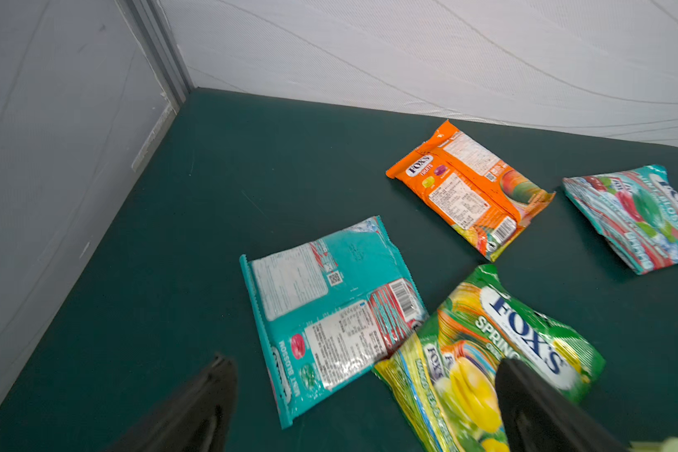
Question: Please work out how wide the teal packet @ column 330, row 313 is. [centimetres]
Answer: Just about 14.6 cm.

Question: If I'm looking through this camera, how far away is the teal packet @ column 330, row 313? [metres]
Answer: I'd estimate 0.245 m.

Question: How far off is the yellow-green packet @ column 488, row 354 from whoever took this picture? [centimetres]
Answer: Estimated at 23.9 cm.

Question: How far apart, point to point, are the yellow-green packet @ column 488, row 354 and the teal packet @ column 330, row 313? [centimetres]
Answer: Around 14.1 cm.

